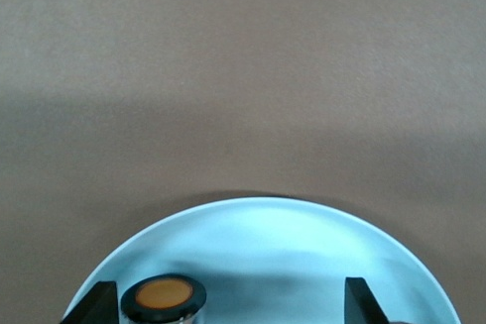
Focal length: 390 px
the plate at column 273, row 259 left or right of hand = Right
